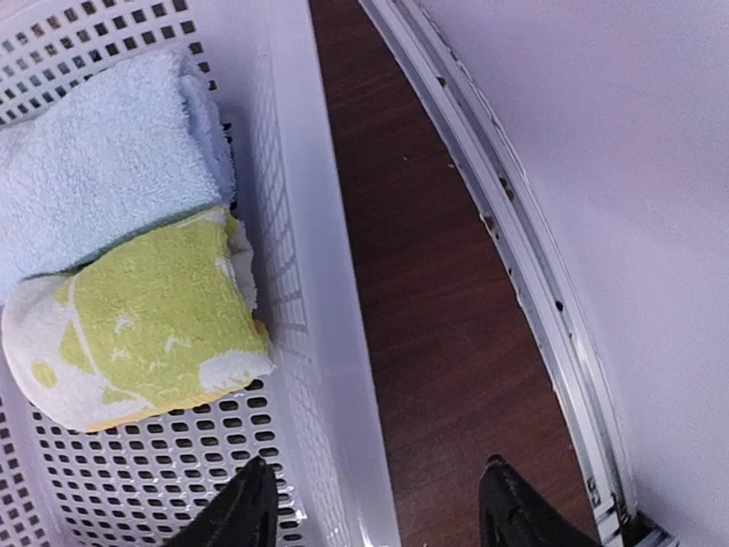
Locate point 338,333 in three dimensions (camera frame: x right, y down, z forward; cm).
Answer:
(-0.8, 1.6, 10.2)

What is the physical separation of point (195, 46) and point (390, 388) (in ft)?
0.660

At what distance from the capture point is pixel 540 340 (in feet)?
0.702

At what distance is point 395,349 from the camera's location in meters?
0.204

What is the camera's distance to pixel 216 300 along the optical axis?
144 mm

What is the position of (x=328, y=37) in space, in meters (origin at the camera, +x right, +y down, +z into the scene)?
(-0.027, -0.151, 0.217)

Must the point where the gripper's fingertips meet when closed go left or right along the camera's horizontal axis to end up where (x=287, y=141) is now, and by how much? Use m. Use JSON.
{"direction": "left", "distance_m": 0.025}

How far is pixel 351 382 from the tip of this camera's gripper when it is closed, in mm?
27

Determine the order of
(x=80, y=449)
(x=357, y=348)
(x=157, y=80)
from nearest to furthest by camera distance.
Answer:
(x=357, y=348) → (x=157, y=80) → (x=80, y=449)

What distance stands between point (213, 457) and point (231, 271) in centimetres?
11.8

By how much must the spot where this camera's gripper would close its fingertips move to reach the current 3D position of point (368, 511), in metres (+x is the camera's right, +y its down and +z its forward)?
(-0.002, 0.016, 0.006)

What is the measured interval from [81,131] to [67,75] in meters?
0.038

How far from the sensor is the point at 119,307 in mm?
136

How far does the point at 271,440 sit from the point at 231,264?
102 millimetres

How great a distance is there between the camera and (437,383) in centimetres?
20.5

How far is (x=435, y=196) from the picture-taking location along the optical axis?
0.701 feet

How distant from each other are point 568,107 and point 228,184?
0.606 feet

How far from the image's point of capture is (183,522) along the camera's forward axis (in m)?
0.181

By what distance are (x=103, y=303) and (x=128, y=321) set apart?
1.5 cm

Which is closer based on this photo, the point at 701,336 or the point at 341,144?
the point at 701,336

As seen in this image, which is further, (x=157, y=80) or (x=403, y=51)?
(x=403, y=51)

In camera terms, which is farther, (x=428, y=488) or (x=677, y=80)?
(x=428, y=488)

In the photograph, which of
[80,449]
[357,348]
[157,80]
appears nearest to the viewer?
[357,348]

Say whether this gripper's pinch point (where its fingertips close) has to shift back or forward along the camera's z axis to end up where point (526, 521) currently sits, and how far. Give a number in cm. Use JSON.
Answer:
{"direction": "back", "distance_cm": 2.7}

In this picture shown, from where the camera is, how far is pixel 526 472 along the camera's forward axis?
0.675 feet

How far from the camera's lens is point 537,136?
0.223 m

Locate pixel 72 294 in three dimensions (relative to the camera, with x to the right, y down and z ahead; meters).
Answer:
(-0.132, 0.010, 0.136)
